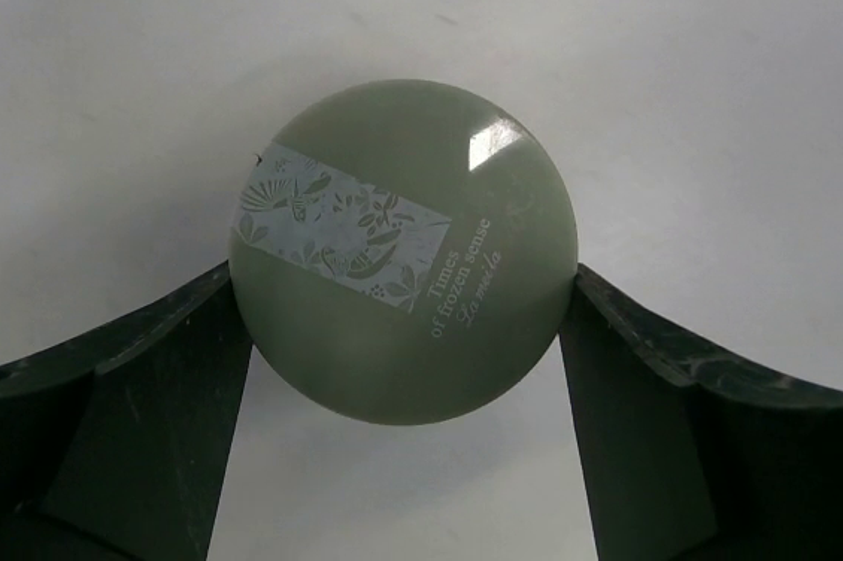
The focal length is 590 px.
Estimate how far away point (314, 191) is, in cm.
11.9
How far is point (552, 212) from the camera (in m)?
0.123
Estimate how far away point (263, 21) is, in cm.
16.4
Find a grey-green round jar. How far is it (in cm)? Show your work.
Pixel: (403, 248)
Endpoints: (230, 252), (576, 252)
Apparent size = 576 - 230 = 346 px
Real size ≈ 7.3 cm
Depth = focal length × real size / apparent size = 590 × 7.3 / 346 = 12.4 cm
